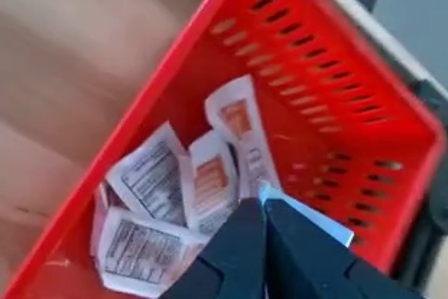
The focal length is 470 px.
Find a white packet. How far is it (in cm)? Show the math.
Location: (143, 178)
Endpoints: (135, 150), (182, 207)
Apparent size = √((182 − 135)² + (207 − 150)²) = 74 px
Actual size ≈ 2.9 cm
Depth = focal length × actual size / apparent size = 470 × 2.9 / 74 = 18.4 cm
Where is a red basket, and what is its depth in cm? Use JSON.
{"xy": [354, 136], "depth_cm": 21.0}
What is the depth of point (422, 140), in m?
0.190
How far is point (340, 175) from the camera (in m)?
0.213
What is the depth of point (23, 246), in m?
0.166
